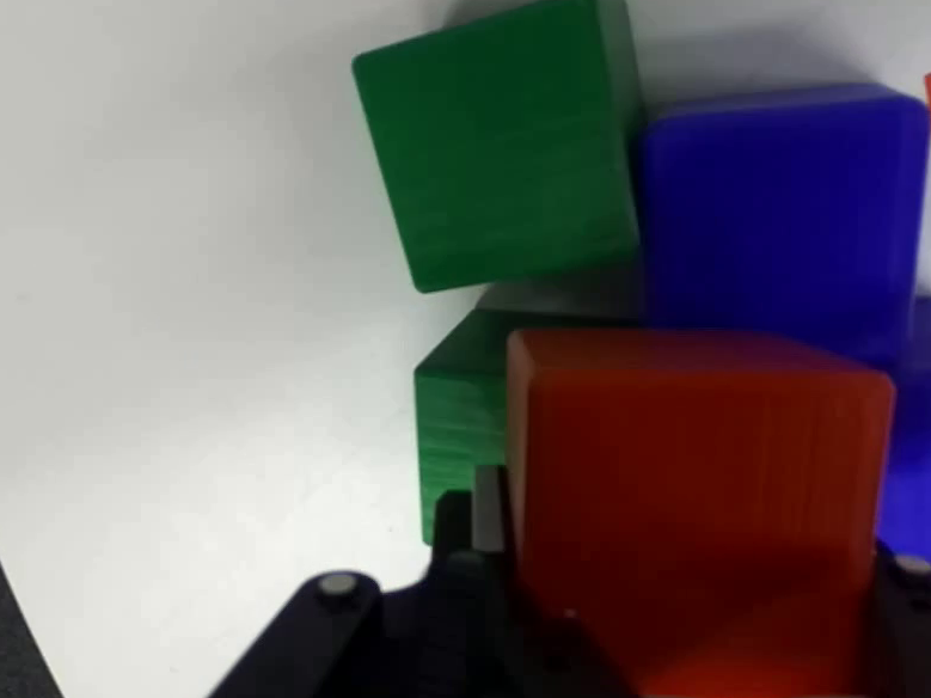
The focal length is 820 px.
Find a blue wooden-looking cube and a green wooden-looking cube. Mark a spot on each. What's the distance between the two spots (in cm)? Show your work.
Blue wooden-looking cube: pixel (779, 170), depth ~ 14.7 cm
Green wooden-looking cube: pixel (461, 373), depth ~ 18.5 cm
Gap in the image plane ~ 6.7 cm
Depth gap = 18.5 - 14.7 = 3.8 cm
Total distance = sqrt(gap in the image plane**2 + depth gap**2) = sqrt(6.7**2 + 3.8**2) = 7.7 cm
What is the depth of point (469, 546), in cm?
13.3
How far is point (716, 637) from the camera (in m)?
0.123
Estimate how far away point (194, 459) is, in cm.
28.3
